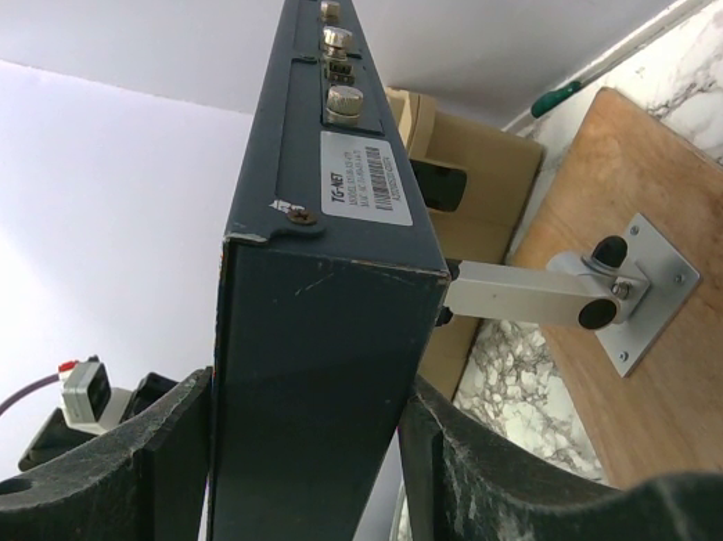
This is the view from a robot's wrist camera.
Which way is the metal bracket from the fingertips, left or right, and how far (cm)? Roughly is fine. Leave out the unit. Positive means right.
+24
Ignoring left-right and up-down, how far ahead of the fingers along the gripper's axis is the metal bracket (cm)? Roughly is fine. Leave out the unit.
17
